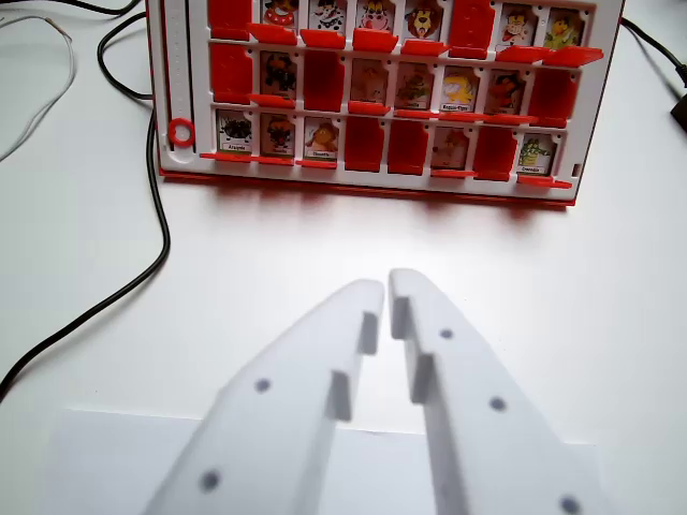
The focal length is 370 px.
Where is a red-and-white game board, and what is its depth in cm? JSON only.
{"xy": [376, 161], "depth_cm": 27.2}
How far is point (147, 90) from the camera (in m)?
0.324
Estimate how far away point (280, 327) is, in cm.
23.4
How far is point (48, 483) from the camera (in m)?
0.187
